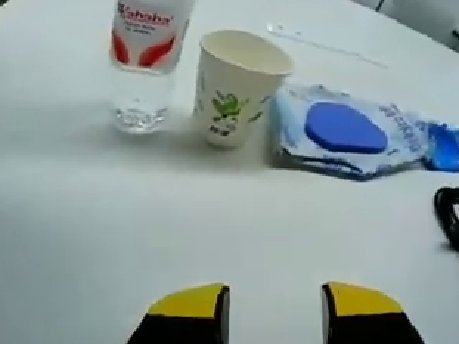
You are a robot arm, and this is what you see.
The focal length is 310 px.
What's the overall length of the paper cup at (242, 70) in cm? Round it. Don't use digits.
Ten centimetres.
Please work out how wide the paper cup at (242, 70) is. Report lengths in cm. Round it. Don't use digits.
Six centimetres.
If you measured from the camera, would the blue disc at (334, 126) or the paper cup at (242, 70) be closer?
The paper cup.
